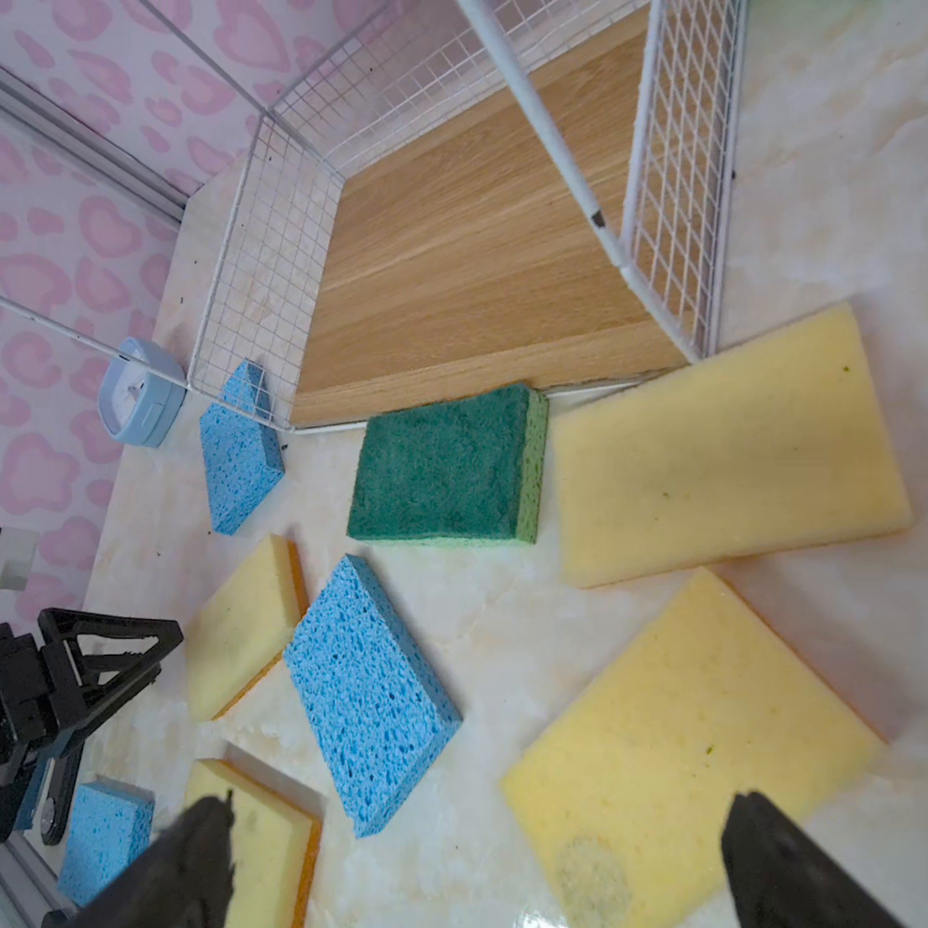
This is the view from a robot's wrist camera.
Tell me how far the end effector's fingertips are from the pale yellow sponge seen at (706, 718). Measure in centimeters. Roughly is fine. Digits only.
12
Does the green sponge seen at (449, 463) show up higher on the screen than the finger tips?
Yes
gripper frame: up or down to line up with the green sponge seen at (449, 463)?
down
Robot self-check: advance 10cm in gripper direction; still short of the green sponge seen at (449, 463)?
Yes
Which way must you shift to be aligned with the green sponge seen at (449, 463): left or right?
left
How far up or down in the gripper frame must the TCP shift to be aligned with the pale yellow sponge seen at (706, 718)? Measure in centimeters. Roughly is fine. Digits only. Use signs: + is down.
5
